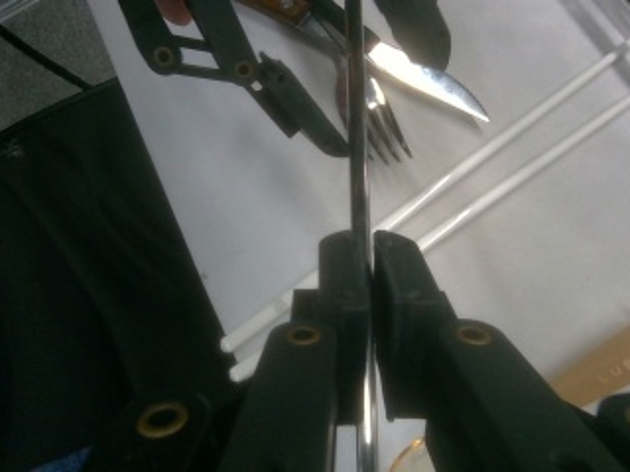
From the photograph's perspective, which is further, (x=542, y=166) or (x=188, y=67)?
(x=542, y=166)

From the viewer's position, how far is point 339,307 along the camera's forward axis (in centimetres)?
7.5

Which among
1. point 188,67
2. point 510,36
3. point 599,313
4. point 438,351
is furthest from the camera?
point 510,36

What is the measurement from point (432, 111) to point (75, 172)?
0.250 metres

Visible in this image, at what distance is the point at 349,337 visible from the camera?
7.4 cm

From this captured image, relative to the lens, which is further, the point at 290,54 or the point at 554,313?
the point at 290,54

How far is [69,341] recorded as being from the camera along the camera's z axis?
0.244 metres

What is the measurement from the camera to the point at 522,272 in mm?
185

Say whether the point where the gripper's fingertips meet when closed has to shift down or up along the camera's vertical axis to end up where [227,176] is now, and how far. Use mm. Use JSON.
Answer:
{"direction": "up", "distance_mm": 37}

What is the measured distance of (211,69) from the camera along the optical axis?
12.9 cm

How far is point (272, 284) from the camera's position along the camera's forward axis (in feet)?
0.661

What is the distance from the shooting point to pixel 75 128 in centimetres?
33.3

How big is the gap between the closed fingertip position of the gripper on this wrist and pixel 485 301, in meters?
0.099

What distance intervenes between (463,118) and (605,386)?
0.420 ft

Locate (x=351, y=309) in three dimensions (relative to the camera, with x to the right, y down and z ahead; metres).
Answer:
(0.006, 0.013, 0.074)

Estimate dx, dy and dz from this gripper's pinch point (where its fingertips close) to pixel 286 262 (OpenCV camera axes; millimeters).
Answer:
(-25, 6, 90)

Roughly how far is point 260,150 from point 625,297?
0.582ft

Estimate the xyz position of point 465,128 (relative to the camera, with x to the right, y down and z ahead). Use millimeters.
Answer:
(72, -51, 202)

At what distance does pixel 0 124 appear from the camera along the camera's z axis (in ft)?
3.366

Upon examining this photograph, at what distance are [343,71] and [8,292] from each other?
225mm

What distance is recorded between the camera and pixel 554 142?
0.194 meters

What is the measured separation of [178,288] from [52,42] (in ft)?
3.519

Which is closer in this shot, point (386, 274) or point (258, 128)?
point (386, 274)

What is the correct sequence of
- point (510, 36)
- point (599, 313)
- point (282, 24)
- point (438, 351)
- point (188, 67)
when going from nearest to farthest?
point (438, 351), point (188, 67), point (599, 313), point (510, 36), point (282, 24)

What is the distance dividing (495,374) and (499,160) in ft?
0.521

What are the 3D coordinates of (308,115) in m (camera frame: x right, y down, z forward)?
(-0.002, -0.040, 0.141)

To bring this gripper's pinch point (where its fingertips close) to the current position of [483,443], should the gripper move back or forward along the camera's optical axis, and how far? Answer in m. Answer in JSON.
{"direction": "back", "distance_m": 0.060}
